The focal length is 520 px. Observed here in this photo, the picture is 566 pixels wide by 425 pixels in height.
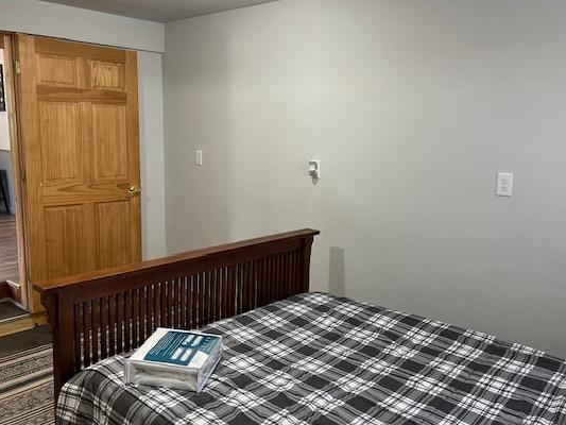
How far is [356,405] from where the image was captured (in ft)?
5.30

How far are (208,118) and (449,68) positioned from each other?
1921 mm

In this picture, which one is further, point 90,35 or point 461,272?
point 90,35

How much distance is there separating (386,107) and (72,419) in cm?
221

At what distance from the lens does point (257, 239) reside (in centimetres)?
260

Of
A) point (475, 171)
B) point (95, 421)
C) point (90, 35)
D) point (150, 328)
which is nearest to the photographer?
point (95, 421)

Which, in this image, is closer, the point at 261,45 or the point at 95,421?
the point at 95,421

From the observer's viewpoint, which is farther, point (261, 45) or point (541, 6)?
point (261, 45)

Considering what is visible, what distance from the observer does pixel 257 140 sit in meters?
3.68

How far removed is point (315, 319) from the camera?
232 cm

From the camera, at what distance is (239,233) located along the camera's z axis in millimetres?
3884

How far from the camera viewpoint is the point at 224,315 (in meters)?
2.42

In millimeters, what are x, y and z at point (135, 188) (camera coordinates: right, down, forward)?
(-1207, -195, 4244)

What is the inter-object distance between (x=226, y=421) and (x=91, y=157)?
117 inches

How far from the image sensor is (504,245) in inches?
104

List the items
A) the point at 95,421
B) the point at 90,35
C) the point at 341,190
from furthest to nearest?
1. the point at 90,35
2. the point at 341,190
3. the point at 95,421

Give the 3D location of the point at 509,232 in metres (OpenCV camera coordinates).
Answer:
(1.12, 0.10, 2.62)

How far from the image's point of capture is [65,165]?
382 centimetres

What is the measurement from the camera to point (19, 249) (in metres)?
3.85

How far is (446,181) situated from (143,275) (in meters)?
1.65

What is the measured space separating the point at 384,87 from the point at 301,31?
0.73m

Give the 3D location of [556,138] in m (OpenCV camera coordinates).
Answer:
(1.26, -0.34, 2.43)

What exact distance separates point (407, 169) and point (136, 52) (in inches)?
96.6
